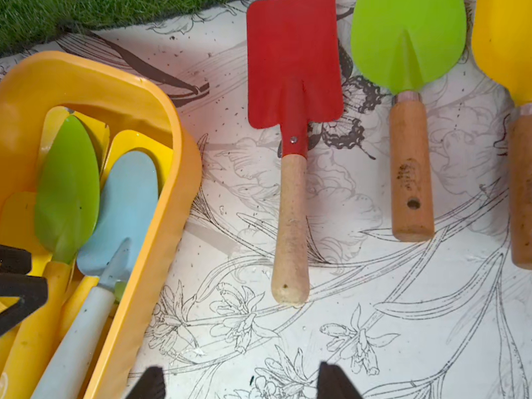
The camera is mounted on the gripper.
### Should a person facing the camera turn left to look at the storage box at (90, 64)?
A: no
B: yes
A: no

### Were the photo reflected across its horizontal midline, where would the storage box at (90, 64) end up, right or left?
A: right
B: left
B: left

